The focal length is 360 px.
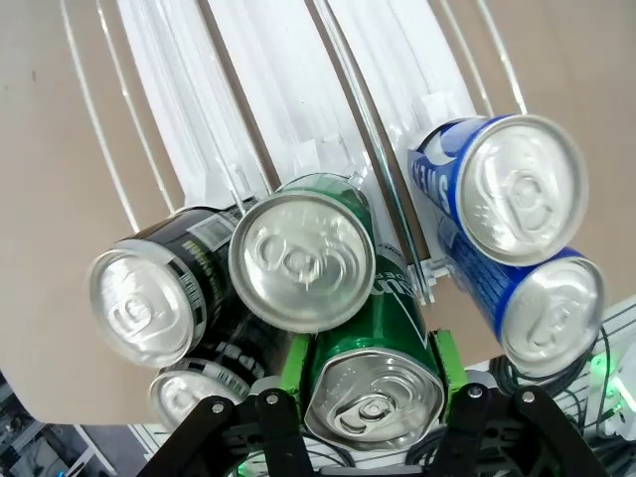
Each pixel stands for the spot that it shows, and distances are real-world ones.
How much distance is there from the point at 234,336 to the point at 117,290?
5.9cm

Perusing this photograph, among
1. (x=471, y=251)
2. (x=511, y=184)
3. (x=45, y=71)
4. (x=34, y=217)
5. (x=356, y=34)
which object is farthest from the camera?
(x=34, y=217)

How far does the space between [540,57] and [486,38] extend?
45 millimetres

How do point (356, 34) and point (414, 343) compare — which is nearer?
point (414, 343)

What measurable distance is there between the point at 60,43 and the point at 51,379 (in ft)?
1.370

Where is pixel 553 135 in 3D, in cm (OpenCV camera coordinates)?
(8.0, -3.6, 10.0)

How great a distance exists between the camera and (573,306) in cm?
11.5

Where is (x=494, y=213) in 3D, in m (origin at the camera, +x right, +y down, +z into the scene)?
(0.058, -0.009, 0.108)

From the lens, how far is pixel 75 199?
0.943 ft

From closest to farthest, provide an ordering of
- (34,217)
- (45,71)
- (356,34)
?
(356,34), (45,71), (34,217)

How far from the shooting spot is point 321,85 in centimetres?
22.8

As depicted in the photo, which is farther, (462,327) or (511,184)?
(462,327)

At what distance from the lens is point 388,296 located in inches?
5.52

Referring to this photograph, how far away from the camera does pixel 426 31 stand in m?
0.207

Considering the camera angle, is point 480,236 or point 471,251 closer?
point 480,236

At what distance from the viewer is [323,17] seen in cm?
21.4

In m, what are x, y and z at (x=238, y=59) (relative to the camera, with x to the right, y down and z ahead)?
(-0.054, -0.129, 0.229)

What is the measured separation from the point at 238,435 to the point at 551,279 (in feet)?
0.392

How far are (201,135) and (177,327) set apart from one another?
0.539 ft

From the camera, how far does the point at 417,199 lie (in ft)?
0.800

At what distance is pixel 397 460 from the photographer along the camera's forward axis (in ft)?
1.664

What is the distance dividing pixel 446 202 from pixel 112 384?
40.5cm

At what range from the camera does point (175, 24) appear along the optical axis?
22.5 centimetres
